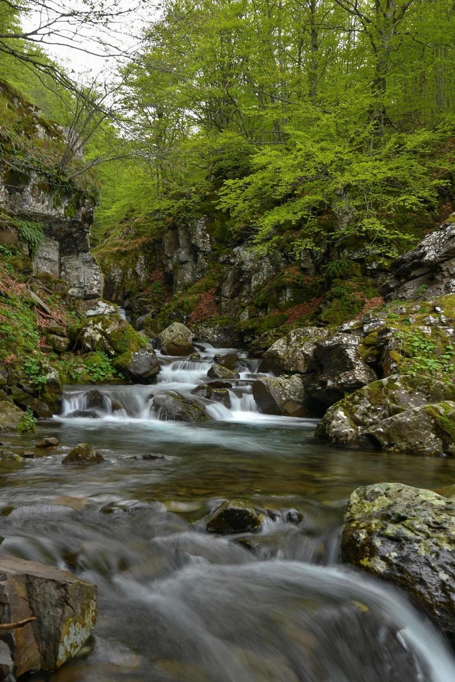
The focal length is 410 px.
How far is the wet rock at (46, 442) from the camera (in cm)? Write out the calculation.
Opposite edges: (35, 445), (59, 441)
Real size ≈ 35.1 cm
Size in pixels = √((59 − 35)² + (445 − 441)²) = 24 px
Distance from the camera = focal length × real size / size in pixels = 410 × 35.1 / 24 = 599.6 cm
